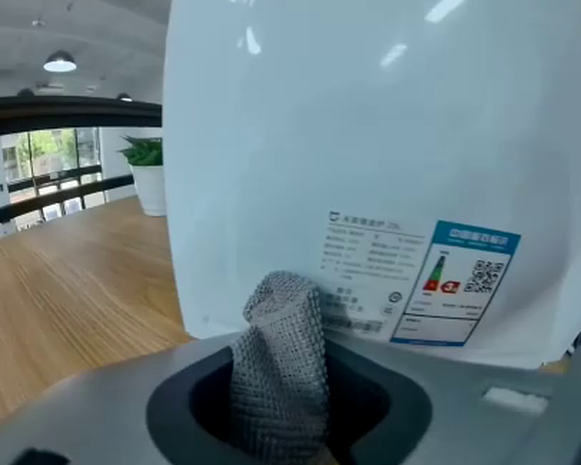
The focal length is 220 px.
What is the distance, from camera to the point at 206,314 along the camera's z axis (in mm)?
116

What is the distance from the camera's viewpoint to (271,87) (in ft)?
0.225

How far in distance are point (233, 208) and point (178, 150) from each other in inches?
1.41

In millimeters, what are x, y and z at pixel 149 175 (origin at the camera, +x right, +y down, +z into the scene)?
(-253, -100, 337)

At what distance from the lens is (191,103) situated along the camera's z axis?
7.5 cm

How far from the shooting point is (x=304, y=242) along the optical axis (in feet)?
0.294

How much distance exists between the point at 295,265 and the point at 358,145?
0.065 m

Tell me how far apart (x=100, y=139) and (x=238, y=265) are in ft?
31.382

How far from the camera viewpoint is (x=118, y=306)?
17.3cm

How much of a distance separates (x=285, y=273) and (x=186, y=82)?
0.100 metres

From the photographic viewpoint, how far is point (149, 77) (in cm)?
508.0

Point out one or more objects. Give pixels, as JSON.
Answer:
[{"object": "white microwave", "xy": [401, 93]}]

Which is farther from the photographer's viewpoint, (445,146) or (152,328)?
(152,328)

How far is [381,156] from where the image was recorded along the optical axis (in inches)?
2.86

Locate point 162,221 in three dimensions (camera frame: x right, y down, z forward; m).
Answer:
(-0.239, -0.019, 0.368)

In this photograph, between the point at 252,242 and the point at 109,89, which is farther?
the point at 109,89

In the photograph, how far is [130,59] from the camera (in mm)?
4082

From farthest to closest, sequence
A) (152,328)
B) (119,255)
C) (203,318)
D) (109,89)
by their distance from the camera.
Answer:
(109,89), (119,255), (152,328), (203,318)
